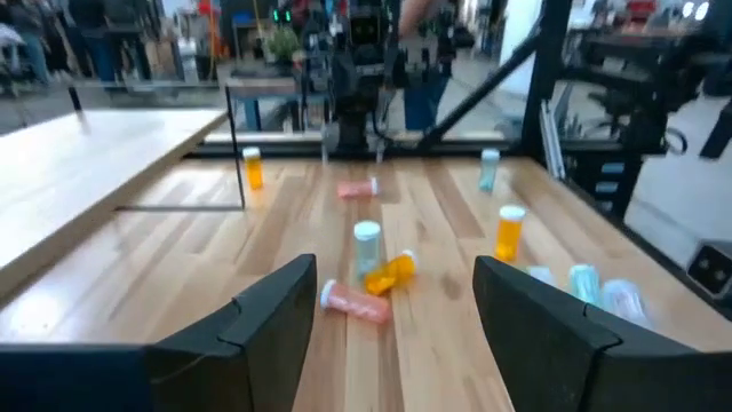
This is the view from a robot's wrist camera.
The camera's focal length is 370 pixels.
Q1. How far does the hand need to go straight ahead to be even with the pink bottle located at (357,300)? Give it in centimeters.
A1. 20.8 centimeters.

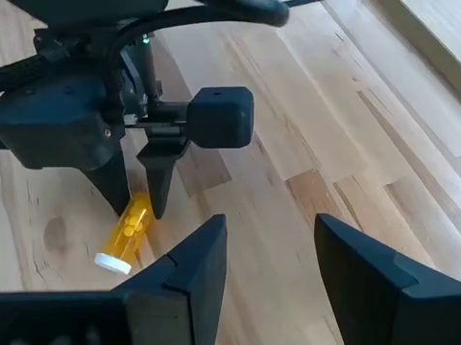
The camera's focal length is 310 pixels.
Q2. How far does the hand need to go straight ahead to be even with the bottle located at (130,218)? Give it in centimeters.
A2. 12.2 centimeters.

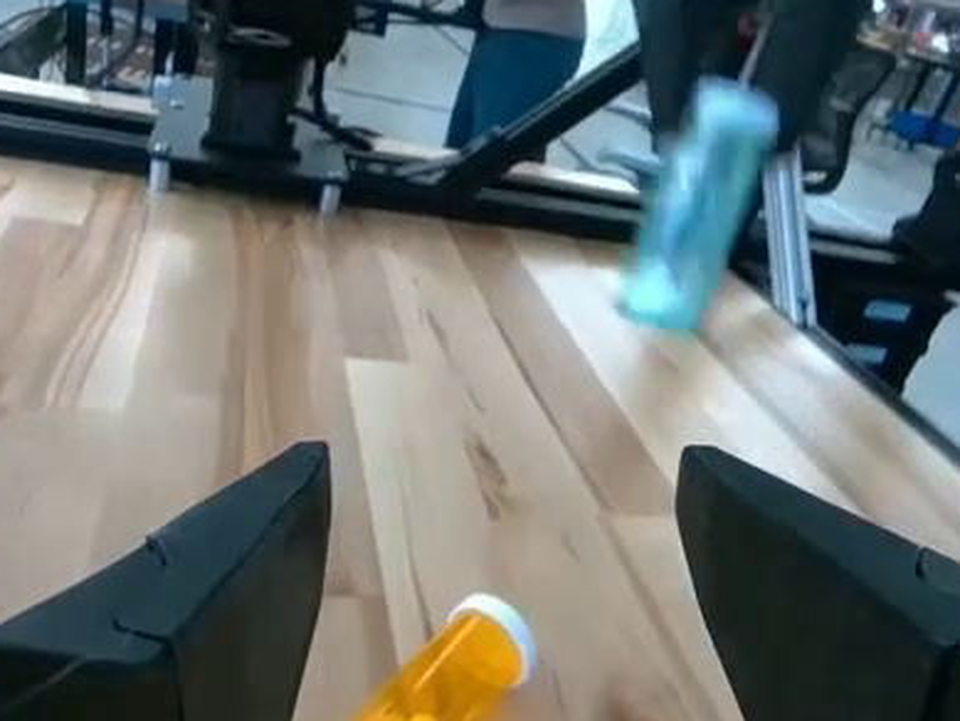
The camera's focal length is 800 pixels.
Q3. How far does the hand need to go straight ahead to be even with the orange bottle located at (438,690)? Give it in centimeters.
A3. 6.9 centimeters.

